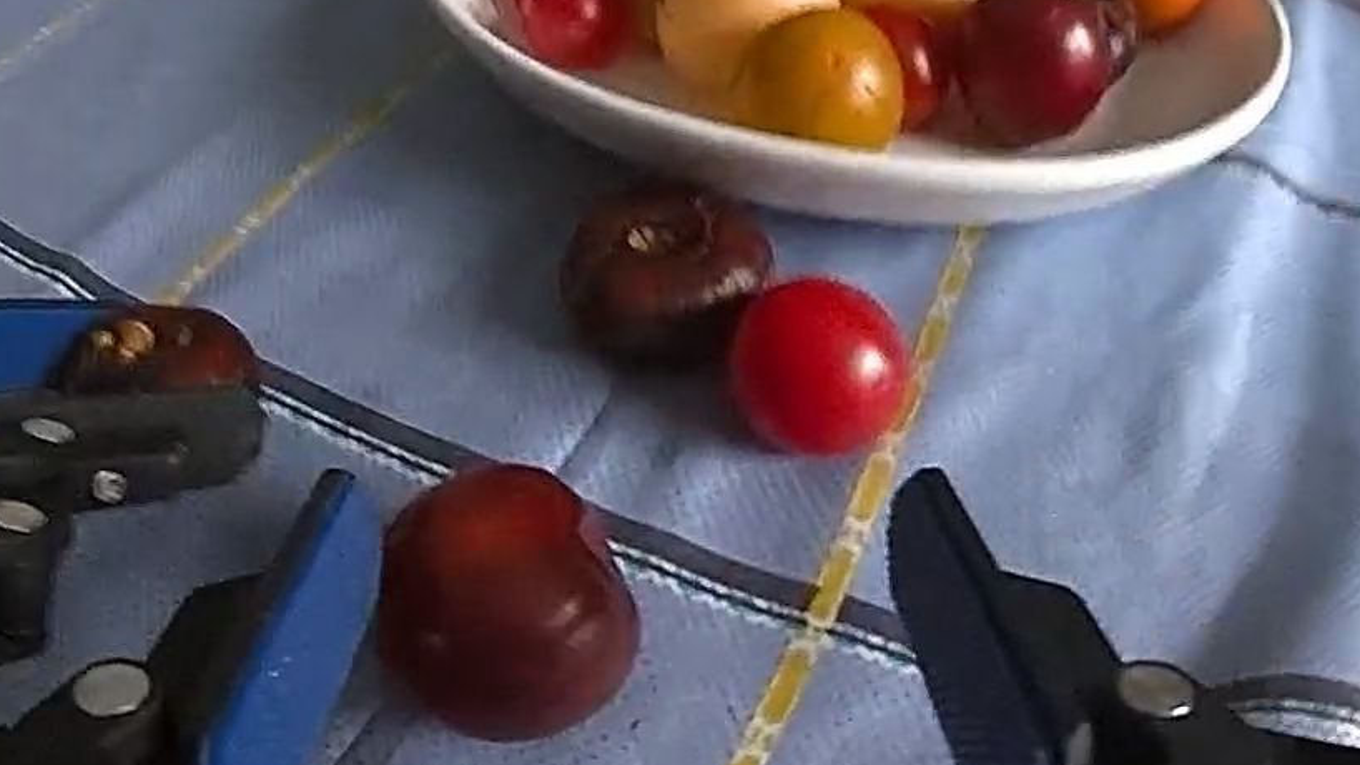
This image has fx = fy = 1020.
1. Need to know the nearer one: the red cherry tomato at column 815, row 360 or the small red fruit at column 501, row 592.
The small red fruit.
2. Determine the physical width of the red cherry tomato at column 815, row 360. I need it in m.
I'd estimate 0.031 m.
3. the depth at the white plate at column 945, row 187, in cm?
Roughly 18.6 cm.
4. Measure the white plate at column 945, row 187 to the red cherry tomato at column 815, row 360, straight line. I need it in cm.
Just about 4.4 cm.
